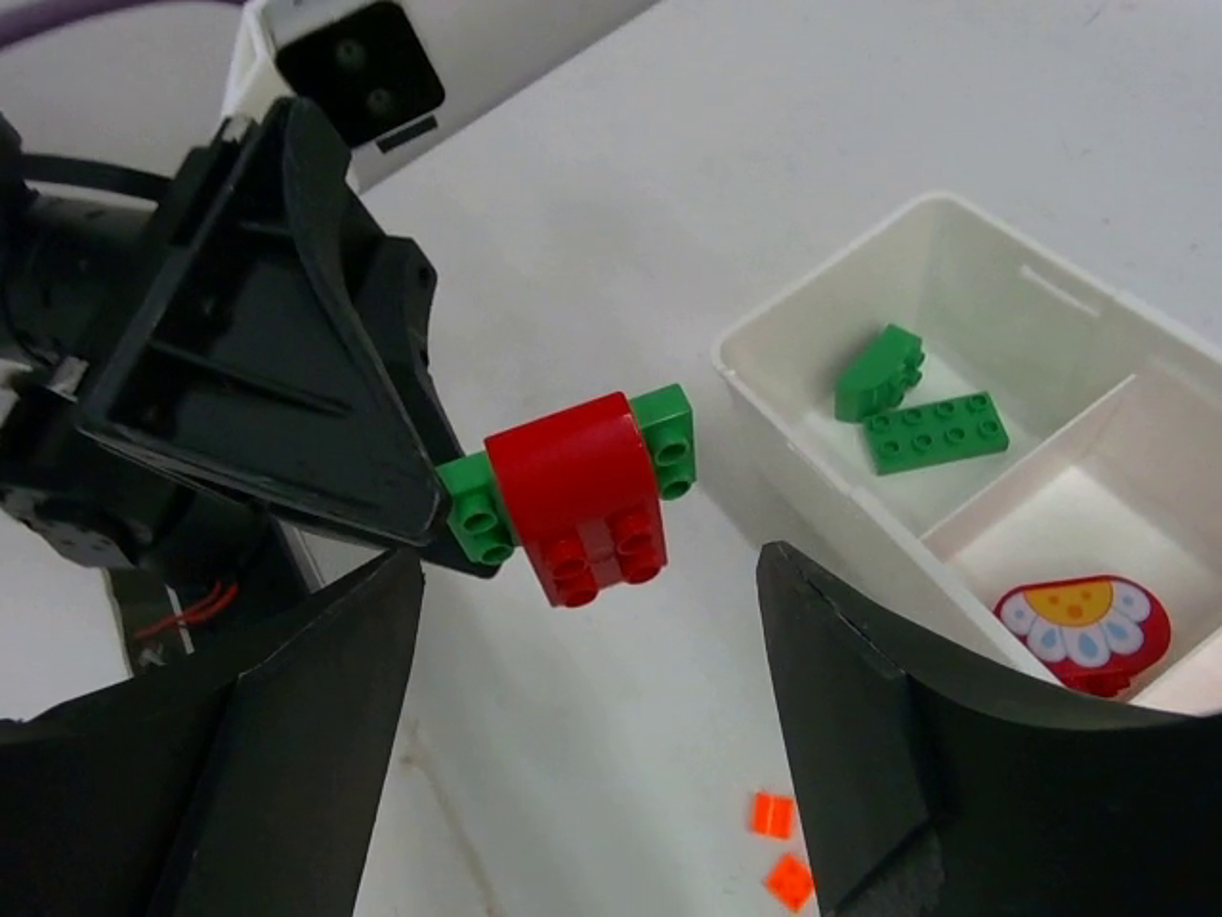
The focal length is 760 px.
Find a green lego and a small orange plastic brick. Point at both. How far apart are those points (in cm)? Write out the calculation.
Green lego: at (957, 428), depth ≈ 36.9 cm
Small orange plastic brick: at (791, 879), depth ≈ 30.6 cm
Gap across the image ≈ 21.0 cm
Depth gap = 36.9 - 30.6 = 6.3 cm
Distance = √(gap across the image² + depth gap²) = √(21.0² + 6.3²) = 21.9 cm
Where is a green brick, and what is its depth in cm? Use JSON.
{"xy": [663, 411], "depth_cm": 17.5}
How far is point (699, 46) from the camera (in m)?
0.60
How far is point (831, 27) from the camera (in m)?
0.57
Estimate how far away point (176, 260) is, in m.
0.18
